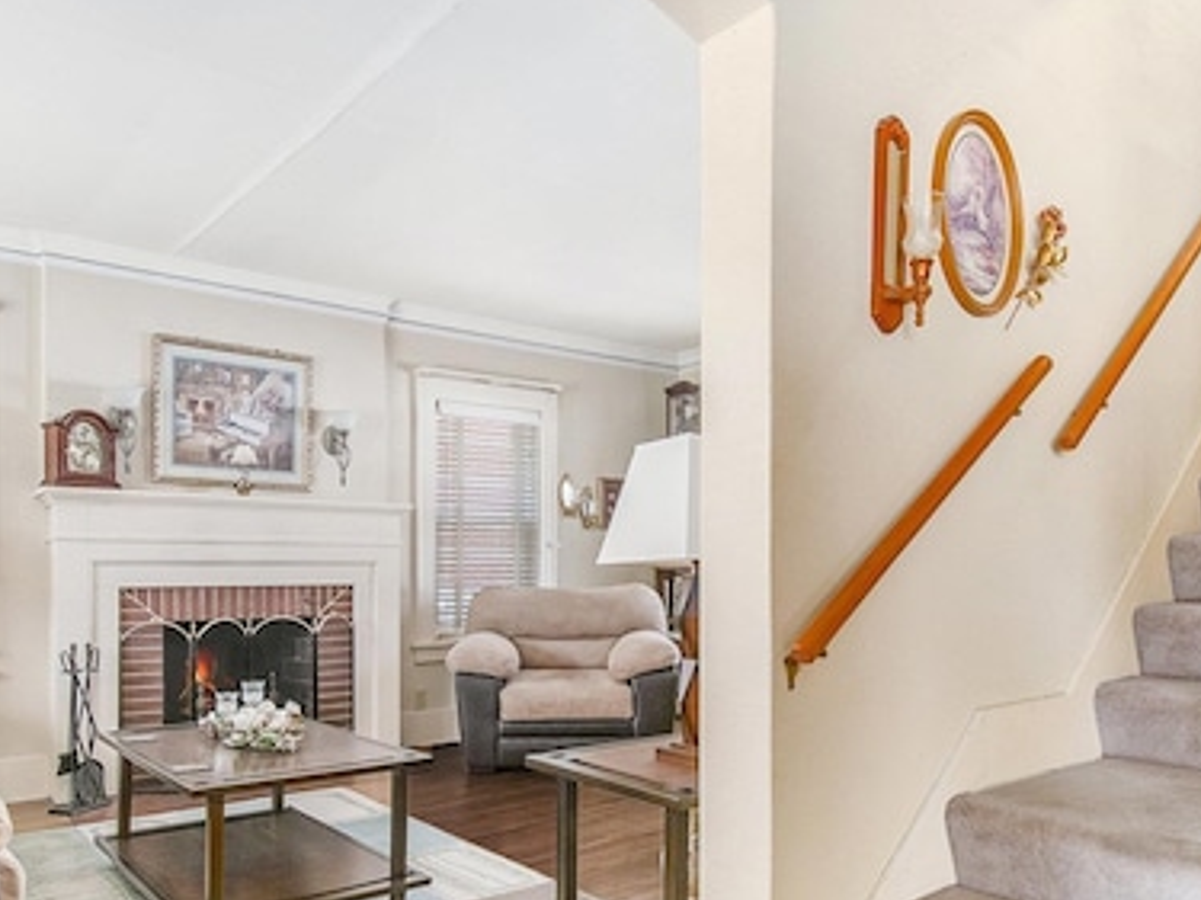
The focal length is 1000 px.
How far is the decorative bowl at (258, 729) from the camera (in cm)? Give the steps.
Opposite edges: (199, 722), (304, 728)
Real span ≈ 36.4 cm
Apparent span = √((304 − 199)² + (728 − 722)²) = 105 px
Depth = focal length × real span / apparent span = 1000 × 36.4 / 105 = 346.7 cm
